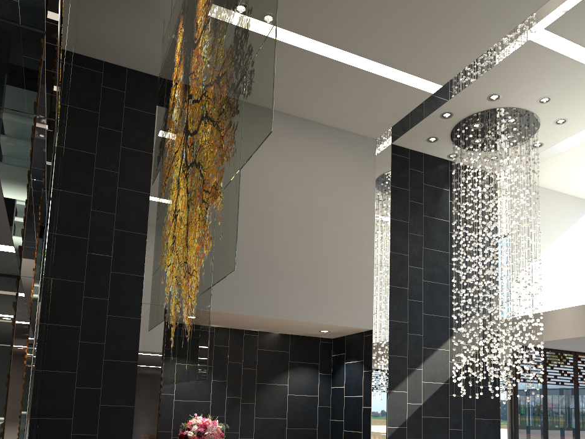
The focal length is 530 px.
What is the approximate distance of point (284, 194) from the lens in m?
8.18

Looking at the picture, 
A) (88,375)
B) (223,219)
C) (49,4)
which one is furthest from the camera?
(88,375)

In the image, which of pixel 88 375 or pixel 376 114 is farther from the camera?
pixel 376 114

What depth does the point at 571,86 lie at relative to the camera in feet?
25.3

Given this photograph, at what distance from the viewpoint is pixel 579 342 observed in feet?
28.2

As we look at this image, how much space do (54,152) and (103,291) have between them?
14.4 ft

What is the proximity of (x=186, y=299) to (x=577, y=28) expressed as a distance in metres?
5.65

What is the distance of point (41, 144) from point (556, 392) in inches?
382

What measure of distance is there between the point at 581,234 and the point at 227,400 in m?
7.73

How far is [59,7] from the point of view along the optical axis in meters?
2.00

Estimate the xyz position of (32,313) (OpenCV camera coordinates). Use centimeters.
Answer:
(-116, 41, 234)

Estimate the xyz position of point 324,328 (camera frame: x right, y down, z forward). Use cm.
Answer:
(49, 166, 816)

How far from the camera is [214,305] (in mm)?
7191

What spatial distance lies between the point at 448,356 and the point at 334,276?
8.01 feet

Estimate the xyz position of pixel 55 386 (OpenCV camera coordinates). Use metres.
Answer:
(-2.82, 1.94, 6.06)

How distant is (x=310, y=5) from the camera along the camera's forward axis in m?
6.59

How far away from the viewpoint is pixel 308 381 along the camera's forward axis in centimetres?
878

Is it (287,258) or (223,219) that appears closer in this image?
(223,219)

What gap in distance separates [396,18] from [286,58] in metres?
1.45

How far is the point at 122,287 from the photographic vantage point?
22.2 ft

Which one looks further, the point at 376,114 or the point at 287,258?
the point at 376,114

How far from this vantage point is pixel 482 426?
845cm

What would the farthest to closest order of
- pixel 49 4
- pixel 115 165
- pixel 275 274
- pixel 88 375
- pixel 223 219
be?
1. pixel 275 274
2. pixel 115 165
3. pixel 88 375
4. pixel 223 219
5. pixel 49 4
